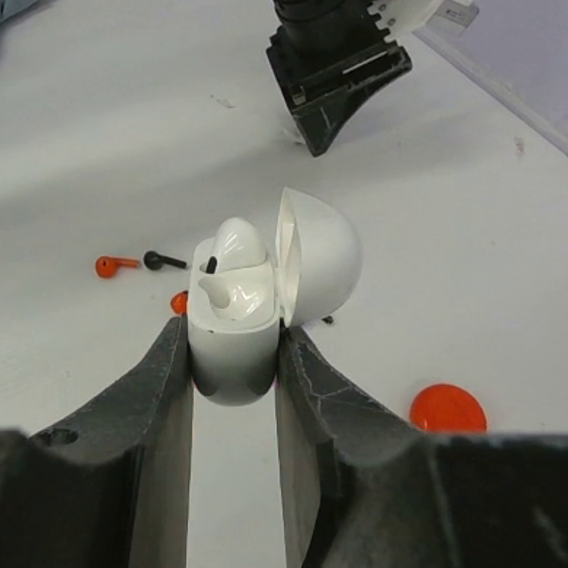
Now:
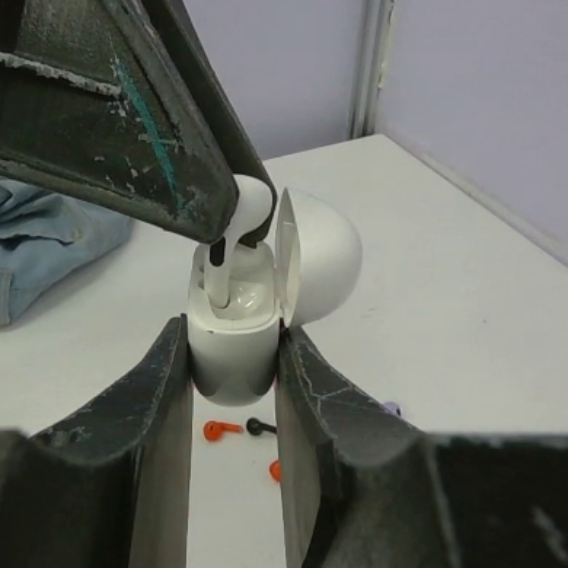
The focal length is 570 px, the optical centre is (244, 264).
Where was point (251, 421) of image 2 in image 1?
[148, 256]
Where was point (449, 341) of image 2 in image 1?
[361, 165]
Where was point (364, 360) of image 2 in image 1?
[272, 187]
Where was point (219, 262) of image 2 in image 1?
moved
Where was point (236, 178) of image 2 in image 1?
moved
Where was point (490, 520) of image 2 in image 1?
on the gripper
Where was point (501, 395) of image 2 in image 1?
[412, 218]
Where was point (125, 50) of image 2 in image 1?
out of view
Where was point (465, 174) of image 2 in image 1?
out of view
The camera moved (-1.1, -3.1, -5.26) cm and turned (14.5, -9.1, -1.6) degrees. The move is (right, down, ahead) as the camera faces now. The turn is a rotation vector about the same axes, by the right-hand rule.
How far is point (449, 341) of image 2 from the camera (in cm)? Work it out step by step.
In image 1: (361, 165)
Lens distortion: small
Without the rotation = (361, 165) rotated by (-14.5, 9.1, 1.6) degrees = (459, 314)
Disparity in y = 314 - 341 = -27 px
Pixels from centre = 314 - 264 = 50 px
Depth = (focal length × move down - pixels from centre × move ahead) / disparity = (570 × (-3.1) - 50 × (-5.26)) / (-27) = (-1767 - (-263)) / (-27) = -1504 / (-27) = 55.7 cm
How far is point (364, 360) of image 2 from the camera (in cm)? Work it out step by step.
In image 1: (272, 187)
Lens distortion: small
Without the rotation = (272, 187) rotated by (-14.5, 9.1, 1.6) degrees = (365, 334)
Disparity in y = 334 - 360 = -26 px
Pixels from centre = 334 - 264 = 70 px
Depth = (focal length × move down - pixels from centre × move ahead) / disparity = (570 × (-3.1) - 70 × (-5.26)) / (-26) = (-1767 - (-368.2)) / (-26) = -1398.8 / (-26) = 53.8 cm
